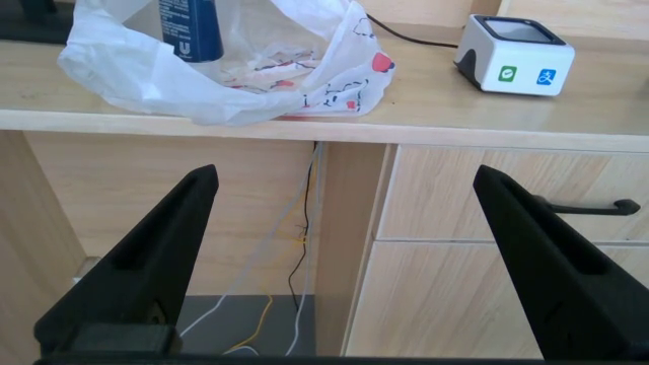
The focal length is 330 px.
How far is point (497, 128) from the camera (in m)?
0.315
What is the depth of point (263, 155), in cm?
85.7
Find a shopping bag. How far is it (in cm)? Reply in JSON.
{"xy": [254, 70], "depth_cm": 38.9}
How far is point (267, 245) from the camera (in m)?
1.066
